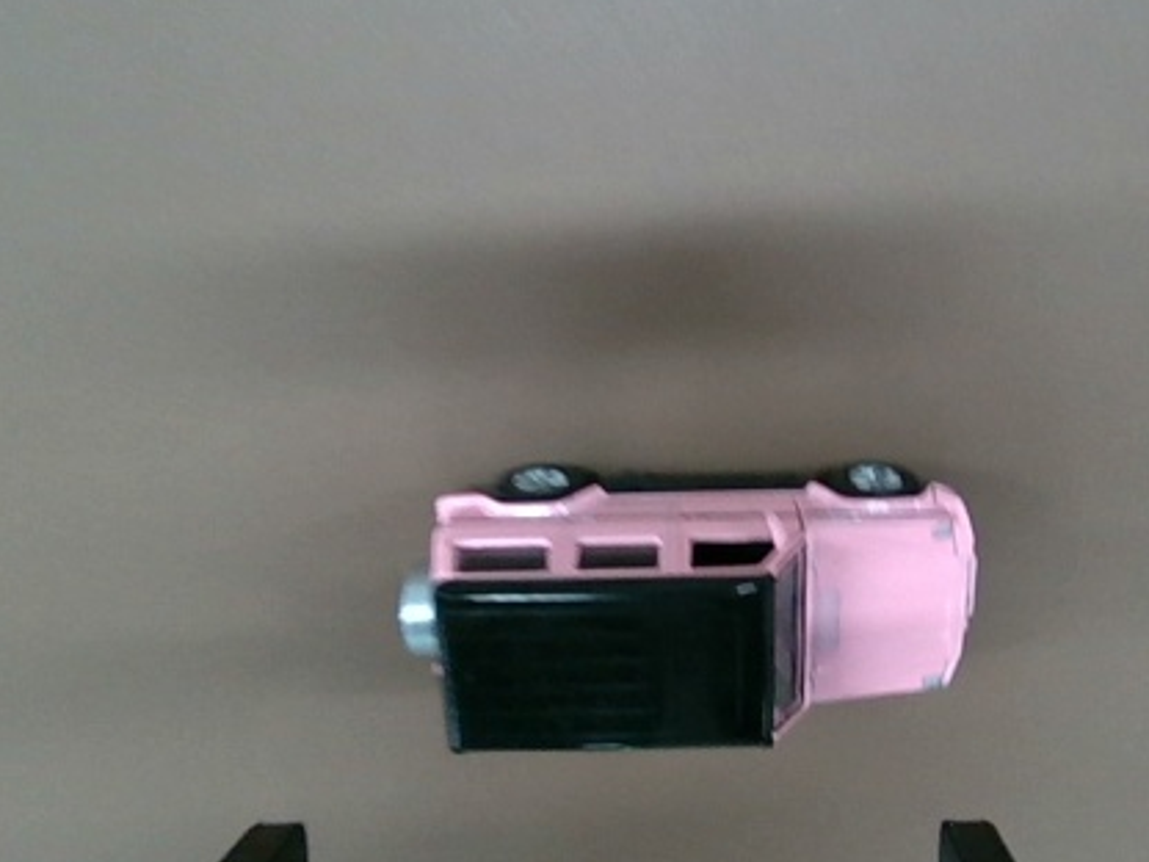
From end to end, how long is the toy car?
Around 0.128 meters long.
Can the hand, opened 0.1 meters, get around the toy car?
Yep
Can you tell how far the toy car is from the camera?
The toy car sits about 0.218 meters away.
